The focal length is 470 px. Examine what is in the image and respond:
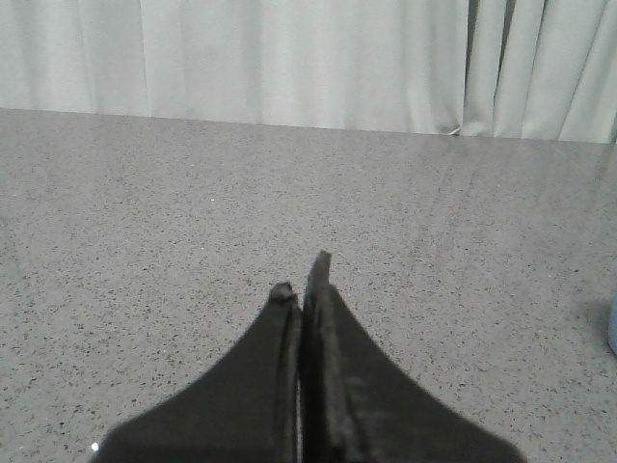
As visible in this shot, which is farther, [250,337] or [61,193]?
[61,193]

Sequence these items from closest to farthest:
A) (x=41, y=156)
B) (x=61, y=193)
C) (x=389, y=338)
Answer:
(x=389, y=338) → (x=61, y=193) → (x=41, y=156)

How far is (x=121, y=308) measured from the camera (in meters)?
0.388

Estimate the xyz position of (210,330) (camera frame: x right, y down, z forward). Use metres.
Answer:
(-0.078, 0.095, 0.373)

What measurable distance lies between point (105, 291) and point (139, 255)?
5.6 cm

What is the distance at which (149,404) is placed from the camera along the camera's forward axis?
31.1 centimetres

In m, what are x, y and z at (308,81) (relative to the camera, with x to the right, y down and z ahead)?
(-0.001, -0.211, 0.778)

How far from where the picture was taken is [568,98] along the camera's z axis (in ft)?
2.629

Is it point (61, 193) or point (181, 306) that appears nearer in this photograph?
point (181, 306)

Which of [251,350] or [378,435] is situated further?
[251,350]

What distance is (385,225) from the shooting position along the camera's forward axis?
0.536 metres

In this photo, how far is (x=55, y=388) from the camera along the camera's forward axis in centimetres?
31.7

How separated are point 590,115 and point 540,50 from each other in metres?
0.153

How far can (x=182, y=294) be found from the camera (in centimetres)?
40.7

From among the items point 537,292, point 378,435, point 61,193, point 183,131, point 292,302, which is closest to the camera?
point 378,435

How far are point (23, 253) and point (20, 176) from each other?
178 mm

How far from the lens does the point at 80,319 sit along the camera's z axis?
1.226 feet

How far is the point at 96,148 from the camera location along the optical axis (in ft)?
2.191

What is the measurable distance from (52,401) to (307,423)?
28.4 centimetres

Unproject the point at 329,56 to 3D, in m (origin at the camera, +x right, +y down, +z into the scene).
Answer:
(0.032, -0.246, 0.759)

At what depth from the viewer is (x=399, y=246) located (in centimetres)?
49.8

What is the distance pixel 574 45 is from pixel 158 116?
2.237 ft

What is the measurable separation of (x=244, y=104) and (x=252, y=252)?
0.388 metres
